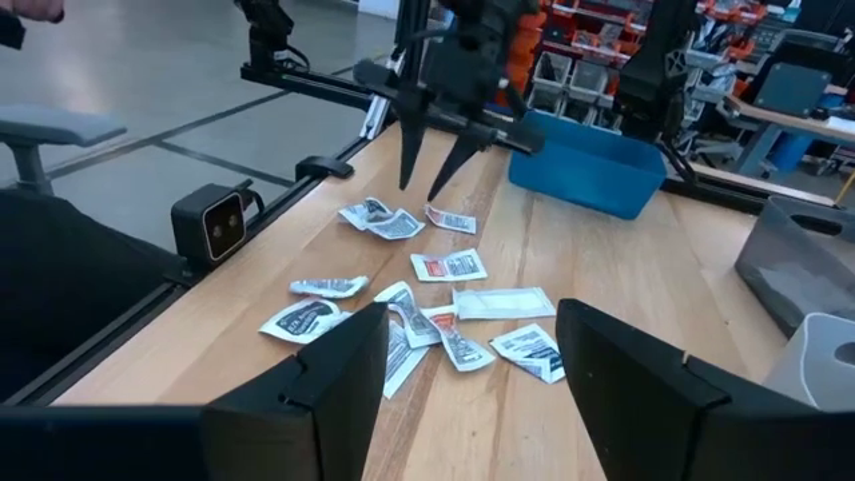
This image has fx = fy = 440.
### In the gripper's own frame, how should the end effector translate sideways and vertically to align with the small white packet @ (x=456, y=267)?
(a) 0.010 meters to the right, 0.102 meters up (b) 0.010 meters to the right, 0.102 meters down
b

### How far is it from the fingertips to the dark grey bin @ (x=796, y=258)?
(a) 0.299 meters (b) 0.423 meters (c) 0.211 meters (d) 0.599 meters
b

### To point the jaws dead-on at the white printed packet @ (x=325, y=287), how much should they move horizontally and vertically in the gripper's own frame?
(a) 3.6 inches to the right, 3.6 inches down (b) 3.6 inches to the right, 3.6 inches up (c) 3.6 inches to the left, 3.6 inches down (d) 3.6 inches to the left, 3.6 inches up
c

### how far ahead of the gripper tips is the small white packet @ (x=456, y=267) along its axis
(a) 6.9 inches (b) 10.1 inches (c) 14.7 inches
b

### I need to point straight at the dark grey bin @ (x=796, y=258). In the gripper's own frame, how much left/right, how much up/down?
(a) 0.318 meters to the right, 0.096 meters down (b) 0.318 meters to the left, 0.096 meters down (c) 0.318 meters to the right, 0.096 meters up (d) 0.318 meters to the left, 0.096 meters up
a

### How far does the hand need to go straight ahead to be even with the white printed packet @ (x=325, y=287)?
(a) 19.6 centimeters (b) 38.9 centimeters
a

